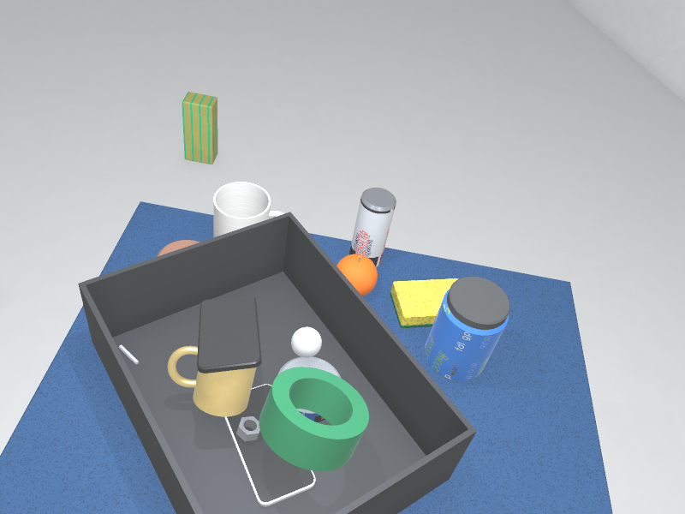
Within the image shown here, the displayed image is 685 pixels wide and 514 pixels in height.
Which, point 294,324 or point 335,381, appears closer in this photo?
point 335,381

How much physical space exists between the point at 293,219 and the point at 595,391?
4.381 ft

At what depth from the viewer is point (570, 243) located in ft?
7.559

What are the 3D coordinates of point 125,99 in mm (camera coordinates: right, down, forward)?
(-879, -636, 2547)

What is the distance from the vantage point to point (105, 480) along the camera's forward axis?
2.367 feet

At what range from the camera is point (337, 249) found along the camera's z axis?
1035 mm

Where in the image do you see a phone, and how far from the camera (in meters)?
(229, 335), 0.747 meters

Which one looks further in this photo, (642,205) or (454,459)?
(642,205)

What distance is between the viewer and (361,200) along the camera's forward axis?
92.9 centimetres

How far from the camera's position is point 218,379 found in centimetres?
73.9

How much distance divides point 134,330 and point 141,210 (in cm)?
25.0

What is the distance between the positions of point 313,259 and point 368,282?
0.101 m

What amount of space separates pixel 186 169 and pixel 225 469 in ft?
5.604

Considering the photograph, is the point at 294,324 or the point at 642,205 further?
the point at 642,205

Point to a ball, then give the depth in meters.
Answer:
[306,342], 0.802 meters

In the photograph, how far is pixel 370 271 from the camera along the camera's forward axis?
0.934 meters

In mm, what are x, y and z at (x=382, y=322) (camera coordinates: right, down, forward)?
(50, 82, 785)

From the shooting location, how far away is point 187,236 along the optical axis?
1008 mm

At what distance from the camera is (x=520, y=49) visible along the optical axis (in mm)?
3369
